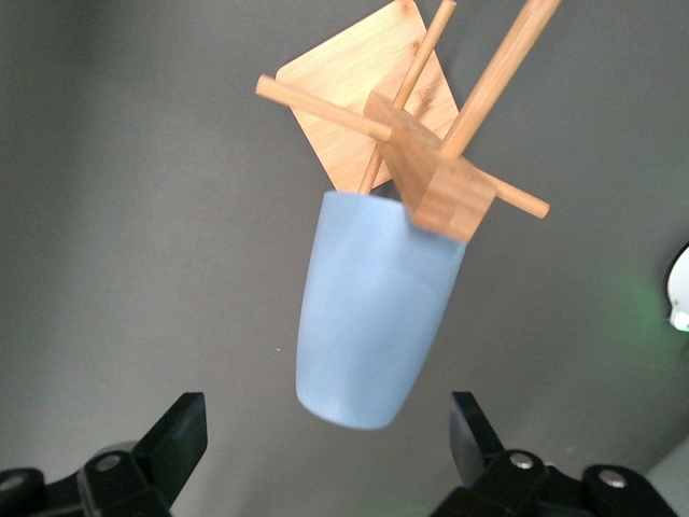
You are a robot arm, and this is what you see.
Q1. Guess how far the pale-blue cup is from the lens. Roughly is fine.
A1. Approximately 0.19 metres.

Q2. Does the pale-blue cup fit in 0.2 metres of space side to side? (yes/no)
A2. Yes.

